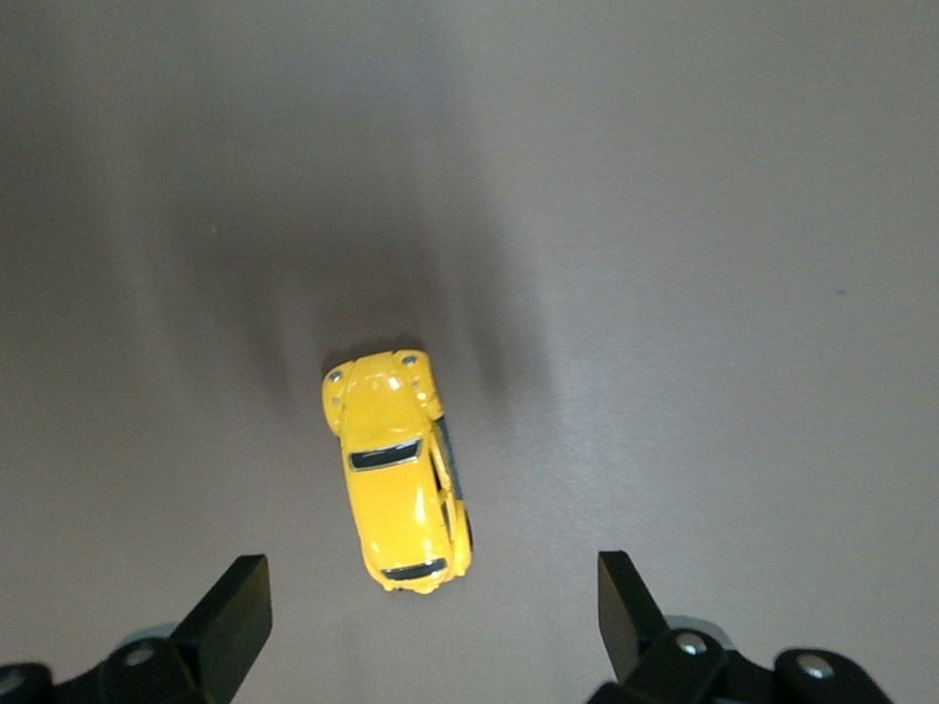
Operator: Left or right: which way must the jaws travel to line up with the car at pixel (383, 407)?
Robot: left
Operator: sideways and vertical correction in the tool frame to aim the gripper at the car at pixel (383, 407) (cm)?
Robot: 2.2 to the left, 3.4 up
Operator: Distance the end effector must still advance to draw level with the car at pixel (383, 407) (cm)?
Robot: 5.3
